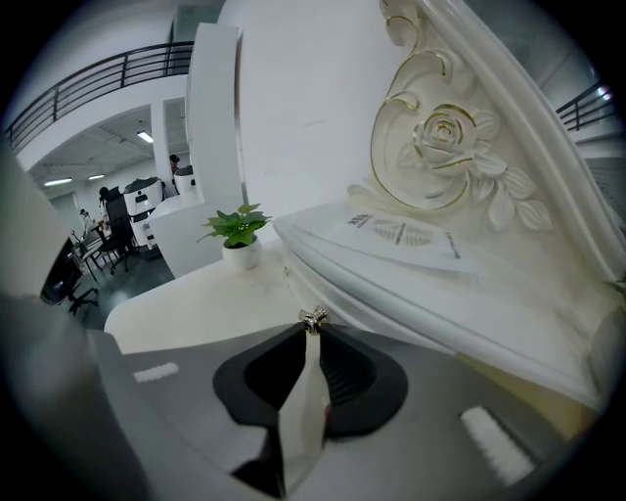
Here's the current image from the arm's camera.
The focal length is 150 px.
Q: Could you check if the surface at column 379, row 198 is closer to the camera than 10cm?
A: no
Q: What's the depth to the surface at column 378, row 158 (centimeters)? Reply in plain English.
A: Looking through the camera, the surface at column 378, row 158 is about 15.1cm away.
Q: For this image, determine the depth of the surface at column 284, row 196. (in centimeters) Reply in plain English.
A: The z-distance from the camera to the surface at column 284, row 196 is 50.8cm.
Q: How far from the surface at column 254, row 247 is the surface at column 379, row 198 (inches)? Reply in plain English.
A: A straight line from the surface at column 379, row 198 to the surface at column 254, row 247 would be 7.0in long.
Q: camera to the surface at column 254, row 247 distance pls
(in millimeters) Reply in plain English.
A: From where the picture was taken, the surface at column 254, row 247 is about 202mm away.
